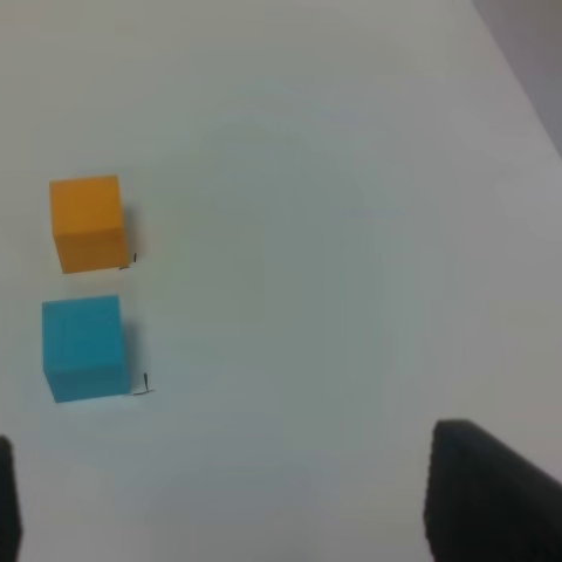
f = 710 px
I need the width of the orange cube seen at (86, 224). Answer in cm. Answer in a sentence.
It's about 4.1 centimetres across.
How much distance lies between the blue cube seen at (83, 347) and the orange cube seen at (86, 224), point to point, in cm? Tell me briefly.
Roughly 7.9 centimetres in a straight line.
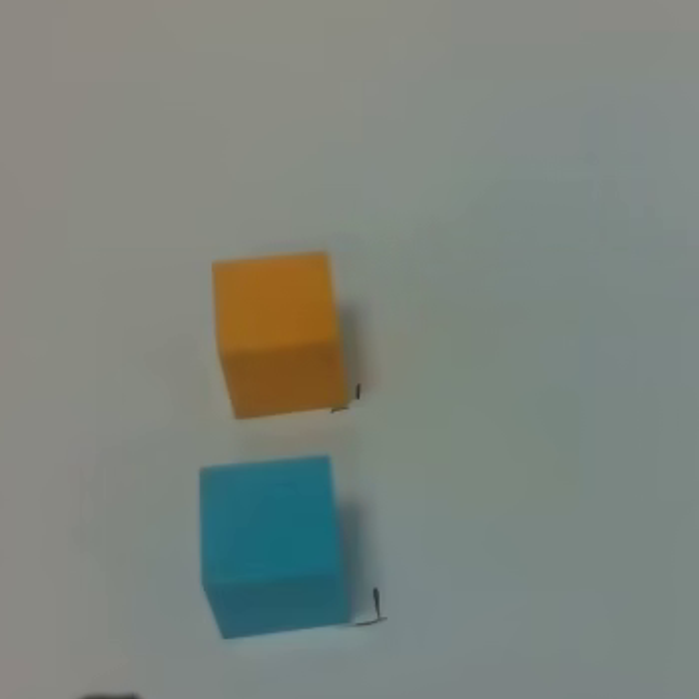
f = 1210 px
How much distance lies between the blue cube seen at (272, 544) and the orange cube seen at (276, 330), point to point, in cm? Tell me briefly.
Roughly 8.0 centimetres in a straight line.
